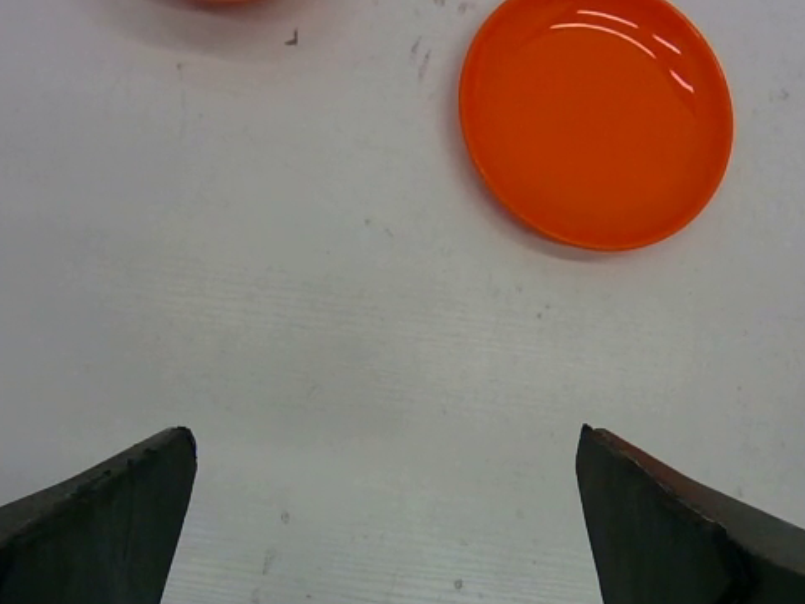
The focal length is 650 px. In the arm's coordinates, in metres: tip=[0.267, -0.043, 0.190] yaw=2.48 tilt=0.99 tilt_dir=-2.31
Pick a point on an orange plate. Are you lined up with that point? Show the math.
Orange plate: at (596, 102)
Spot straight below the gripper: (349, 467)
Error right in the picture ≈ 0.130 m
Error up in the picture ≈ 0.195 m
Picture right, in the arm's axes = (cos(yaw), sin(yaw)) = (cos(2.48), sin(2.48)) = (-0.789, 0.614)
Picture up, in the arm's axes = (-sin(yaw), cos(yaw)) = (-0.614, -0.789)
Move = error right · picture right + error up · picture up = 0.130 · (-0.789, 0.614) + 0.195 · (-0.614, -0.789) = (-0.222, -0.074) m
New position = tip + move = (0.267, -0.043) + (-0.222, -0.074) = (0.045, -0.117) m
Distance to move = √((-0.222)² + (-0.074)²) = 0.234 m
Lined up (within 0.02 m)? 0.234 ≥ 0.02, so no
